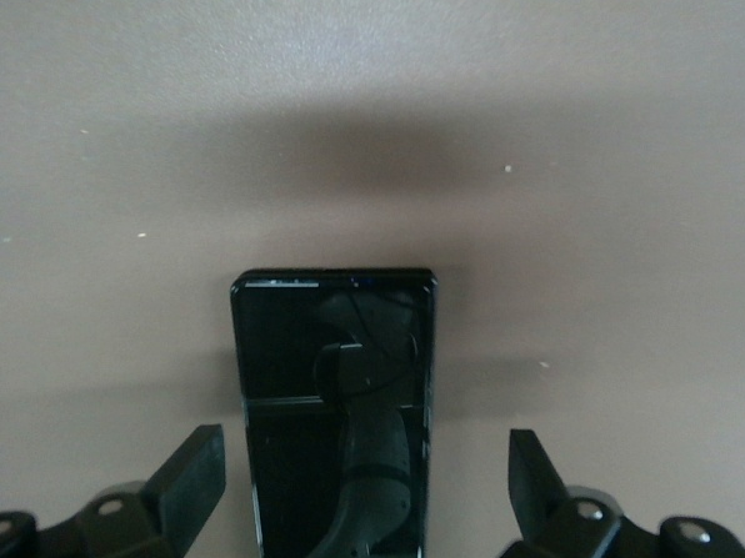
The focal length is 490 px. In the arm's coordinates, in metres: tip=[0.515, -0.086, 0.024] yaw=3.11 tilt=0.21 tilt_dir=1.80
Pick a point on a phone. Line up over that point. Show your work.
Phone: pixel (335, 400)
Spot straight below the gripper: (371, 410)
Error right in the picture ~ -0.012 m
Error up in the picture ~ 0.005 m
Picture right, in the arm's axes = (cos(yaw), sin(yaw)) = (cos(3.11), sin(3.11)) = (-1.000, 0.032)
Picture up, in the arm's axes = (-sin(yaw), cos(yaw)) = (-0.032, -1.000)
Move = error right * picture right + error up * picture up = -0.012 * (-1.000, 0.032) + 0.005 * (-0.032, -1.000) = (0.012, -0.005) m
New position = tip + move = (0.515, -0.086) + (0.012, -0.005) = (0.527, -0.091) m
Length of the move = sqrt(0.012**2 + (-0.005)**2) = 0.013 m
Lined up already (within 0.02 m)? 0.013 < 0.02, so yes
